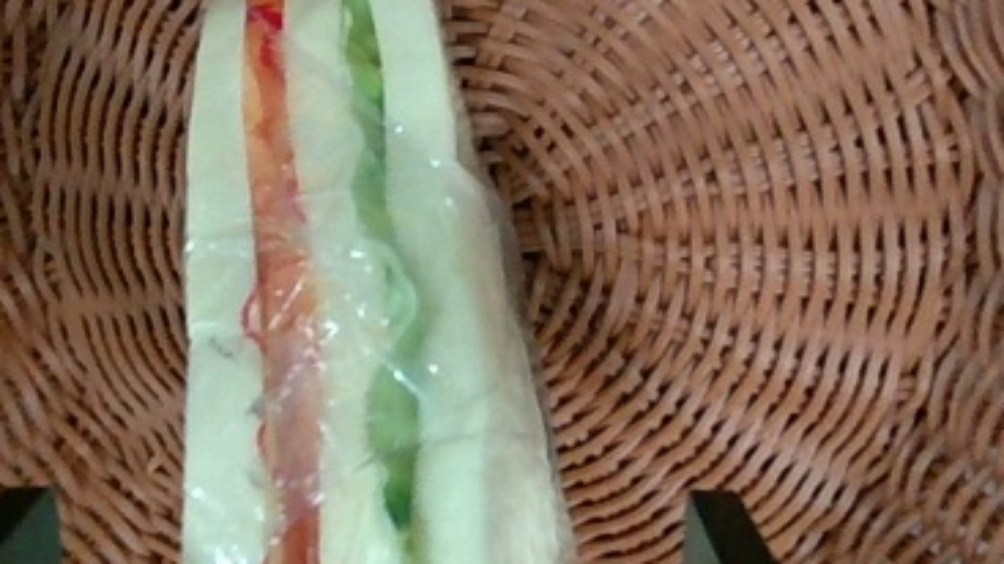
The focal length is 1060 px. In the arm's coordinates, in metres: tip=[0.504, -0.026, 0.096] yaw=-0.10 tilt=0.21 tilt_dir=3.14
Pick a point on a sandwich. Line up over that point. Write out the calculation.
Sandwich: at (357, 423)
Where the gripper would land: (380, 504)
Offset right in the picture ≈ -0.001 m
Offset up in the picture ≈ 0.017 m
Picture right, in the arm's axes = (cos(yaw), sin(yaw)) = (cos(-0.10), sin(-0.10)) = (0.995, -0.100)
Picture up, in the arm's axes = (-sin(yaw), cos(yaw)) = (0.100, 0.995)
Move = offset right · picture right + offset up · picture up = -0.001 · (0.995, -0.100) + 0.017 · (0.100, 0.995) = (0.001, 0.017) m
Target = tip + move = (0.504, -0.026) + (0.001, 0.017) = (0.505, -0.009) m
Length of the move = √(0.001² + 0.017²) = 0.017 m
Lined up before moving (within 0.02 m)? 0.017 < 0.02, so yes
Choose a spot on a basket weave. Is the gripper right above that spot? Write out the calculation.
Basket weave: at (863, 97)
Where the gripper would land: (380, 504)
Offset right in the picture ≈ 0.080 m
Offset up in the picture ≈ 0.054 m
Picture right, in the arm's axes = (cos(yaw), sin(yaw)) = (cos(-0.10), sin(-0.10)) = (0.995, -0.100)
Picture up, in the arm's axes = (-sin(yaw), cos(yaw)) = (0.100, 0.995)
Move = offset right · picture right + offset up · picture up = 0.080 · (0.995, -0.100) + 0.054 · (0.100, 0.995) = (0.085, 0.046) m
Target = tip + move = (0.504, -0.026) + (0.085, 0.046) = (0.589, 0.020) m
Length of the move = √(0.085² + 0.046²) = 0.097 m
Lined up (within 0.02 m)? 0.097 ≥ 0.02, so no
